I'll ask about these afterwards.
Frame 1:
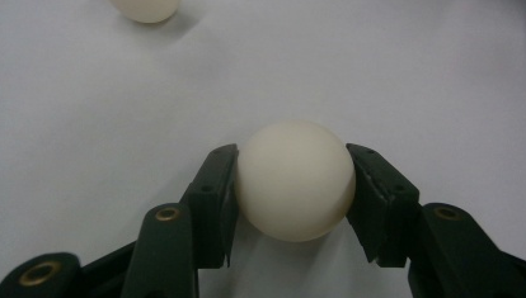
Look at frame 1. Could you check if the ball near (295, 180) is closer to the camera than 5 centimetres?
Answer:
no
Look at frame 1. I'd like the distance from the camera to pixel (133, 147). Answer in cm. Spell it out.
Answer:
twelve centimetres
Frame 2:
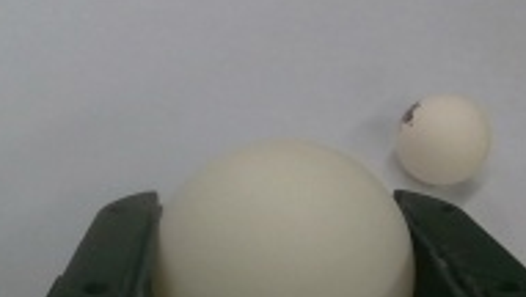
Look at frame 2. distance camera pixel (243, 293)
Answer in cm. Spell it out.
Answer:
seven centimetres
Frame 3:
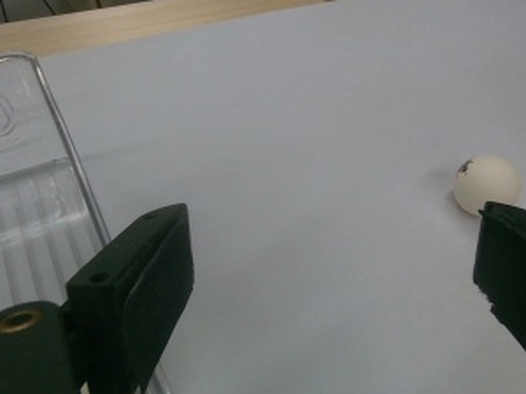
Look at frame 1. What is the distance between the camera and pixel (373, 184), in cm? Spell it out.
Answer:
seven centimetres
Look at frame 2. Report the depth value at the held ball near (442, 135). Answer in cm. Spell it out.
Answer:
twenty-five centimetres
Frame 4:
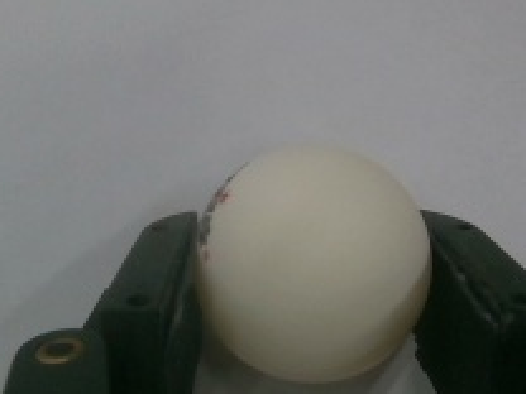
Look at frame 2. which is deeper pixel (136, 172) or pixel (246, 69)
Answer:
pixel (246, 69)
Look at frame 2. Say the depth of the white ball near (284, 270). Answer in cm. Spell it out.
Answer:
seven centimetres
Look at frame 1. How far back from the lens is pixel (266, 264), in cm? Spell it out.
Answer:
ten centimetres
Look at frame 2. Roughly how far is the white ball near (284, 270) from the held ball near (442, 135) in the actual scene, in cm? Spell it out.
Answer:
twenty centimetres
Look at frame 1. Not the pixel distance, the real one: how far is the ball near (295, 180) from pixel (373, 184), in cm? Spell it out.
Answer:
two centimetres
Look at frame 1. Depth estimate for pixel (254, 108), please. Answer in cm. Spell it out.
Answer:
thirteen centimetres
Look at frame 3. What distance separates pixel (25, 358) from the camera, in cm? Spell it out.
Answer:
six centimetres
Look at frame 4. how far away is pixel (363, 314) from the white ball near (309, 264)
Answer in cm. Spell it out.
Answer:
one centimetre
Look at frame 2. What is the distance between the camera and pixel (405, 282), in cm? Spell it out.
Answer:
seven centimetres
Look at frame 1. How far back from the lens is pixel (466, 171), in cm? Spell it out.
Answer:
thirteen centimetres
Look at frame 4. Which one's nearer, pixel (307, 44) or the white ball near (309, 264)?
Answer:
the white ball near (309, 264)
